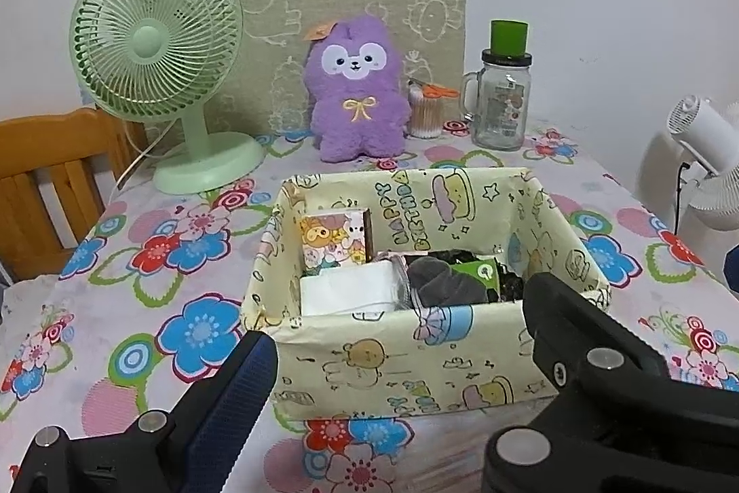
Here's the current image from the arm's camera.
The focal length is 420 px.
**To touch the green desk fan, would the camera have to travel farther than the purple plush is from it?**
no

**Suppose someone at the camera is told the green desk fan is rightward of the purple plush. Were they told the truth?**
no

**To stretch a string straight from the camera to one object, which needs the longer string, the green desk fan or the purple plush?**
the purple plush

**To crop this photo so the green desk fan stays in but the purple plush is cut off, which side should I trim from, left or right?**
right

